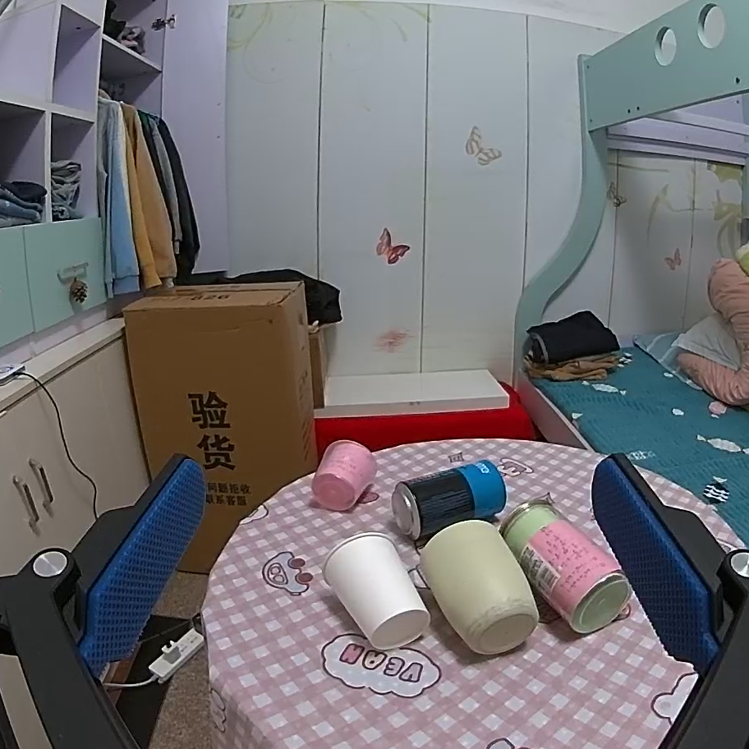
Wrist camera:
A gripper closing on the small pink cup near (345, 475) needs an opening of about 6.2 cm.
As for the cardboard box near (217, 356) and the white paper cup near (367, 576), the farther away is the cardboard box.
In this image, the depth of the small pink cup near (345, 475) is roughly 56.0 cm.
